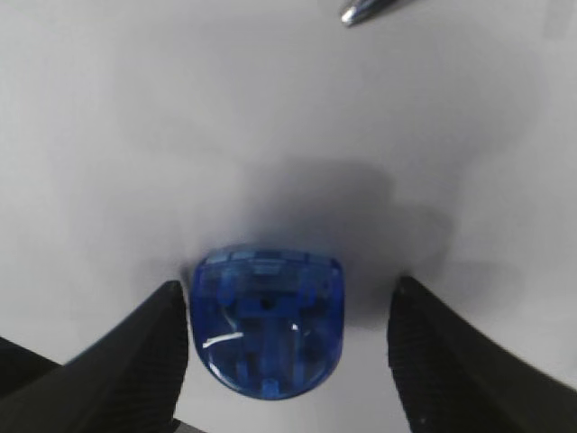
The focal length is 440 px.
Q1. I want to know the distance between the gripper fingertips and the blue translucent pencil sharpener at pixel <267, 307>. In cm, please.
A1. About 1.6 cm straight-line.

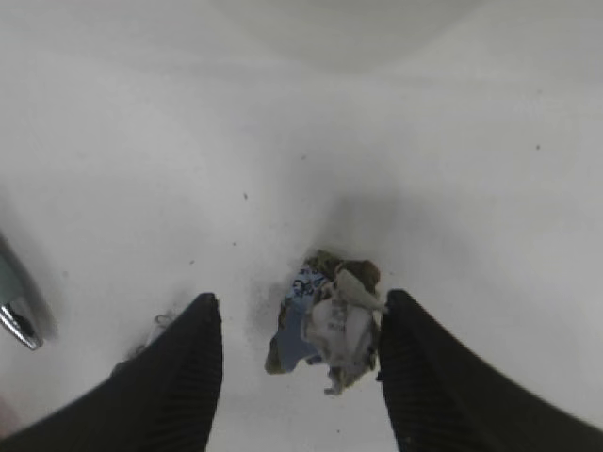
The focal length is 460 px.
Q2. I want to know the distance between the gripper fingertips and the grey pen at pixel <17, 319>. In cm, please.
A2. About 8.7 cm straight-line.

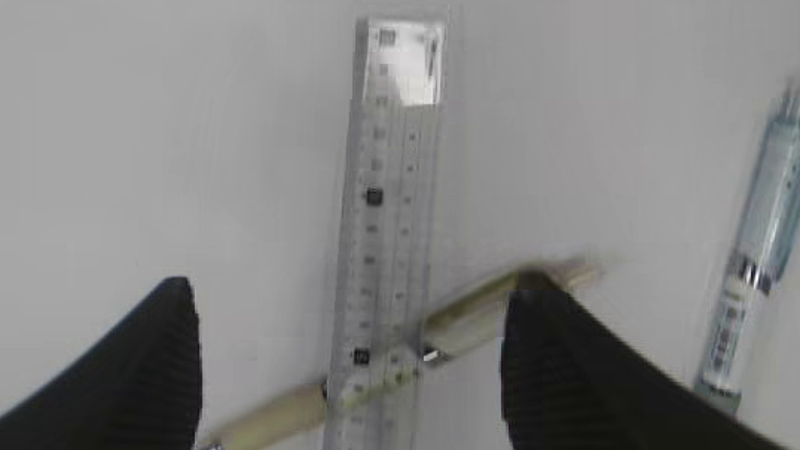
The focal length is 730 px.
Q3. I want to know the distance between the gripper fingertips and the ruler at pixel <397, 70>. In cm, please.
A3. About 12.4 cm straight-line.

